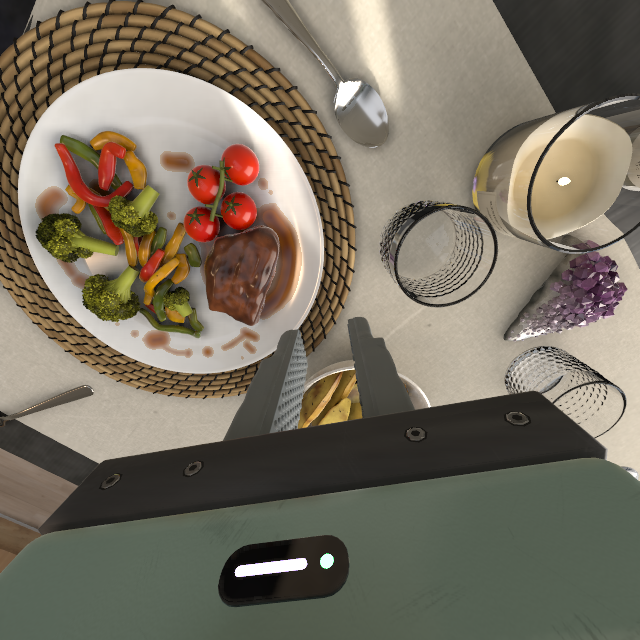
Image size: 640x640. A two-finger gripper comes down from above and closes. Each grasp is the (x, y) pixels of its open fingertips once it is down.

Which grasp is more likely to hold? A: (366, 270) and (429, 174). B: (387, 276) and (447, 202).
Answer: B

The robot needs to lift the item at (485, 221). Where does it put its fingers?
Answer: [[391, 279], [444, 200]]

